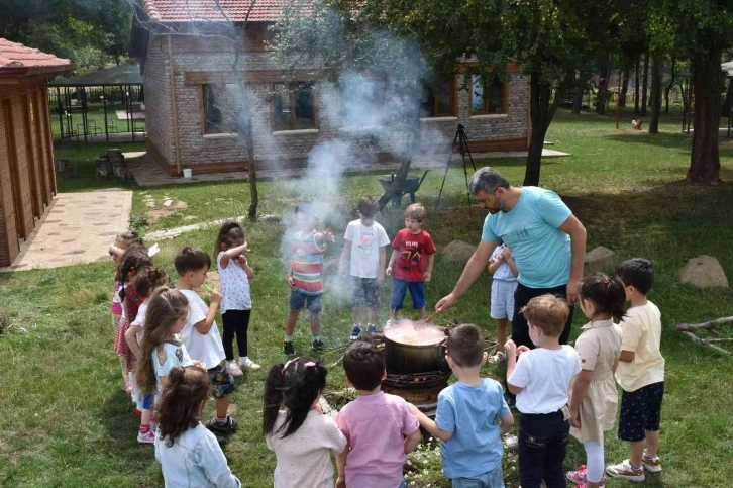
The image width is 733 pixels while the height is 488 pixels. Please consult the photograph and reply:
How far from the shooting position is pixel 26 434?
214 inches

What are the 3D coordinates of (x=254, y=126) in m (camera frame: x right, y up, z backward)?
(-3.02, 3.17, -19.81)

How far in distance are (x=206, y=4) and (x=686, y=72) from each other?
27563 mm

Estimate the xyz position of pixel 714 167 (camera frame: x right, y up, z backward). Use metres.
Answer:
(7.35, 1.62, -15.49)

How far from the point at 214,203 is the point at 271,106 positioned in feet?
19.3

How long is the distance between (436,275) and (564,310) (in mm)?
5500

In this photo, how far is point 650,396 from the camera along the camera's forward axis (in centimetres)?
466

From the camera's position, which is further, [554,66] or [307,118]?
[307,118]

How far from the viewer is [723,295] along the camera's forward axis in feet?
27.5

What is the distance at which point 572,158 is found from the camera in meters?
21.5

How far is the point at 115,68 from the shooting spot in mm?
28422

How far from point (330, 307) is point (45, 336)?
296 centimetres

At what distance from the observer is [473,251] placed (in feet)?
32.9

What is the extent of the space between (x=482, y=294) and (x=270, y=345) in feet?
8.99

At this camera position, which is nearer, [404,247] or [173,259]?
[404,247]

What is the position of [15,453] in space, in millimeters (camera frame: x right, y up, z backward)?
(-2492, -1485, -5207)

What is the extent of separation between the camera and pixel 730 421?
542cm

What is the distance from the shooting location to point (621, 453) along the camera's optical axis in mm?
5027

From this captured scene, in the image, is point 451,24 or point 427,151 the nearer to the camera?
point 451,24

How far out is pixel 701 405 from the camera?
571 centimetres

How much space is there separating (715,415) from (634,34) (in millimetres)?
7264

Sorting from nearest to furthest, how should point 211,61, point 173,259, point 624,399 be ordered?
point 624,399, point 173,259, point 211,61

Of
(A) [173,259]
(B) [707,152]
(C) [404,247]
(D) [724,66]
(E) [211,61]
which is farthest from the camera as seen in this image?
(D) [724,66]
